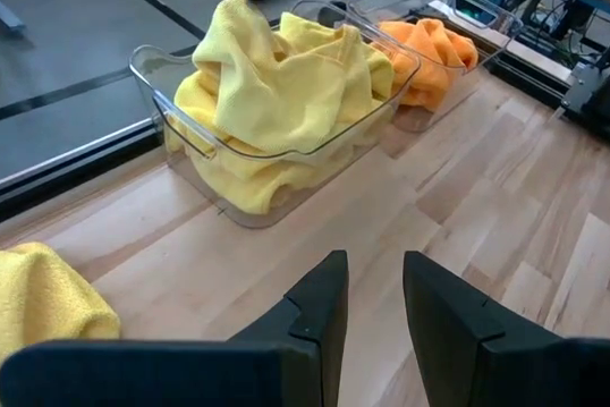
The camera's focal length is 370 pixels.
The horizontal and vertical correction to target the loose yellow towel located at (37, 295) is 0.213 m left and 0.081 m down.
The remaining forward travel before the fingers are even with the loose yellow towel located at (37, 295) is 0.107 m.
